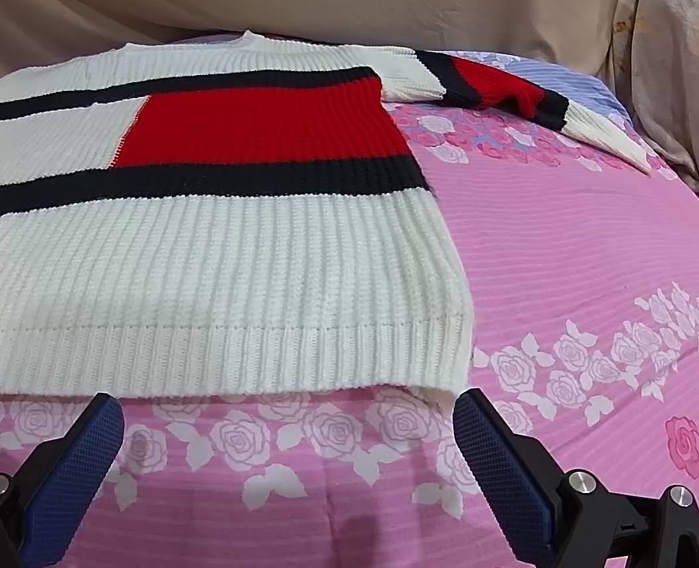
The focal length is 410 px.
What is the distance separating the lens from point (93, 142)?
0.838 ft

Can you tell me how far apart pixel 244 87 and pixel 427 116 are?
6.66 inches

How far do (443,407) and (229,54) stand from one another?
16.73 inches

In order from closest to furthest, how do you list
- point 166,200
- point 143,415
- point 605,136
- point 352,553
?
1. point 352,553
2. point 143,415
3. point 166,200
4. point 605,136

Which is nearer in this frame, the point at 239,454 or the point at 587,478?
the point at 587,478

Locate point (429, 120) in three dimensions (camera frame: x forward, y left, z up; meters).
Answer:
(0.350, -0.076, 0.147)

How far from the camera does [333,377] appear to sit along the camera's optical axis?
150 millimetres

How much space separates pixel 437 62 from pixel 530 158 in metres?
0.21

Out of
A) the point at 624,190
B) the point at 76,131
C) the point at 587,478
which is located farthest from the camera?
the point at 624,190

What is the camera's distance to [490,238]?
23.6cm

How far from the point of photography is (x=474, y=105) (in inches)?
15.28

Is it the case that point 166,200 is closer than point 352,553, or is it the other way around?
point 352,553

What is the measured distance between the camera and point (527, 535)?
6.8 centimetres

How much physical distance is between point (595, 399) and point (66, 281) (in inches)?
10.14

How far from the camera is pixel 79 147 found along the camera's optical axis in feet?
0.81

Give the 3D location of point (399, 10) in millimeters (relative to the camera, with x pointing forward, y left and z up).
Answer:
(456, -79, 360)

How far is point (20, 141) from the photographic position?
25.0 cm

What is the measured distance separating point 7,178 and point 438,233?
0.965 ft

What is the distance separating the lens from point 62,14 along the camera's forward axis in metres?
0.36

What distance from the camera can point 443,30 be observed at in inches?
19.04

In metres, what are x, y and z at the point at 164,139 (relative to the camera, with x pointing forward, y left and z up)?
(0.262, 0.131, 0.106)

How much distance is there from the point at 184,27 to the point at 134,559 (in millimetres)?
601

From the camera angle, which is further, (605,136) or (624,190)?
(605,136)
